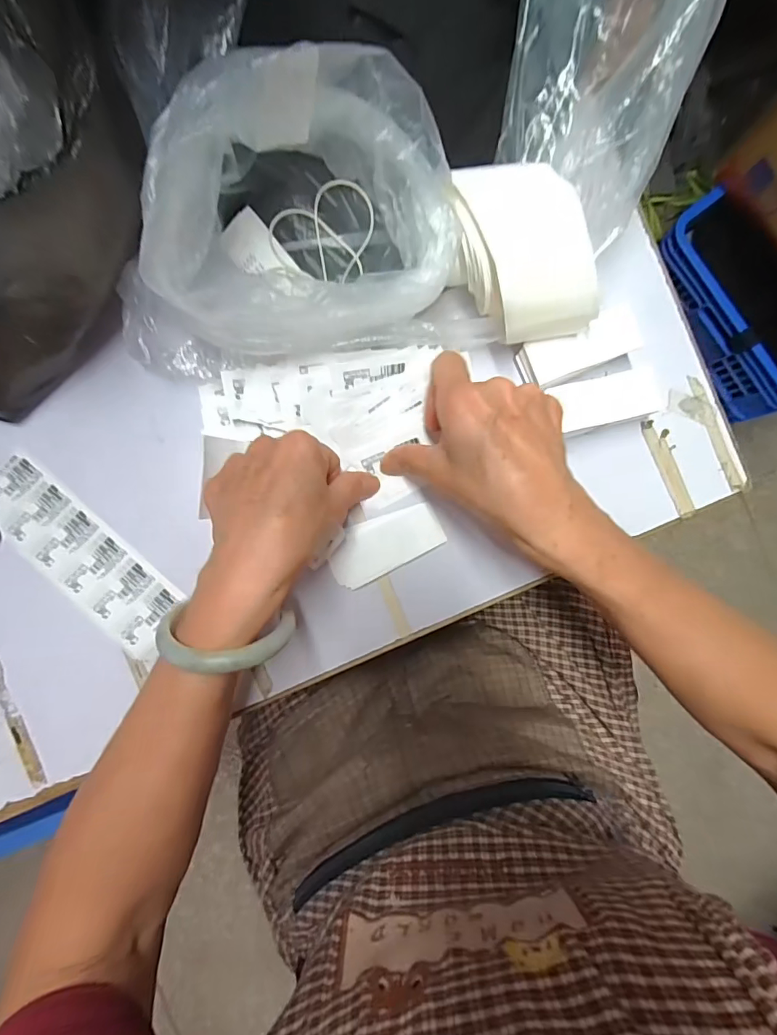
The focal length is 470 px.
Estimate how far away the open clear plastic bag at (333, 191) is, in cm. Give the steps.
Endpoints: (123, 326), (496, 326)
Physical size ≈ 20.9 cm
Size in pixels = 496 - 123 = 373 px
Distance from the camera = focal length × physical size / size in pixels = 470 × 20.9 / 373 = 26.3 cm
